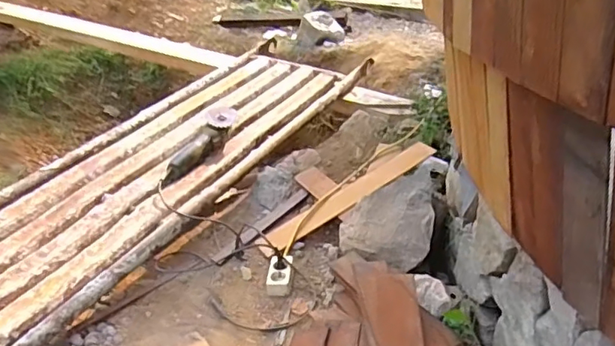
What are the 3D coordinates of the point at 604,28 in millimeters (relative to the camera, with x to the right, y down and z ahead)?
(299, -146, 547)

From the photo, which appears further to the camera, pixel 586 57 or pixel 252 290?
pixel 252 290

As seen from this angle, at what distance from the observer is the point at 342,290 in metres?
1.31

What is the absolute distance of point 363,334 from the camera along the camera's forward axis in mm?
1059

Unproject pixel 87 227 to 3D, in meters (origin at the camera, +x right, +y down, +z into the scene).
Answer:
(-0.564, 0.139, 1.411)

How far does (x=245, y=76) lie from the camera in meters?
2.21

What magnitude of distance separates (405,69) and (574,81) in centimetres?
187.3

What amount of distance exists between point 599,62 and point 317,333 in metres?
0.74

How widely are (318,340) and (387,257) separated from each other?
31.9 cm

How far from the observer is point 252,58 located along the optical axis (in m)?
2.31

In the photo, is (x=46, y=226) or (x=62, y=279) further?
(x=46, y=226)

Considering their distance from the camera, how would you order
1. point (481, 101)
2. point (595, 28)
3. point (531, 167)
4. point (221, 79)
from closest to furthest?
1. point (595, 28)
2. point (531, 167)
3. point (481, 101)
4. point (221, 79)

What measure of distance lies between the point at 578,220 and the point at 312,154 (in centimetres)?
114.6

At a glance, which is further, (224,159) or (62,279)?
(224,159)

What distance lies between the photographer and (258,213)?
162.5 cm

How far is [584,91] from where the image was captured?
0.60 m

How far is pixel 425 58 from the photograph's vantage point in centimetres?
265.1

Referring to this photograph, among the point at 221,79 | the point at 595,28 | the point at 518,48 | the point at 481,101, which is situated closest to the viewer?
the point at 595,28

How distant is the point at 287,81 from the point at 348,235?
969 mm

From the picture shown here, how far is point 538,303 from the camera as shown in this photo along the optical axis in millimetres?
936

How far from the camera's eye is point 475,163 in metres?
1.11

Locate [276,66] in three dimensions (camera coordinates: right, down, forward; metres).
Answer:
(-0.129, -0.446, 2.288)

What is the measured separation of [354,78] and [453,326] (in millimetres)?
1276
